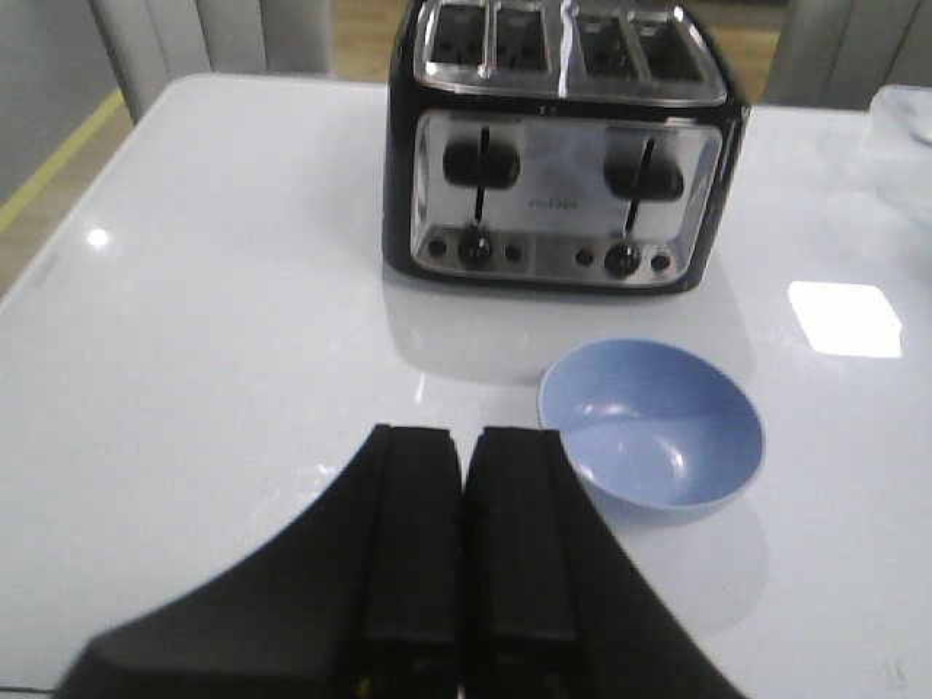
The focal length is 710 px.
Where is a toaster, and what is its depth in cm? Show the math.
Location: (564, 137)
Opposite edges: (388, 134), (737, 151)
Size in the image = √((737 - 388)² + (151 - 134)²) = 349 px
Physical size ≈ 24.5 cm
Distance = focal length · physical size / size in the image = 710 · 24.5 / 349 = 49.8 cm
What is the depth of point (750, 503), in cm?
45.5
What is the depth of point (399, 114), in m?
0.496
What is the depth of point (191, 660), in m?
0.061
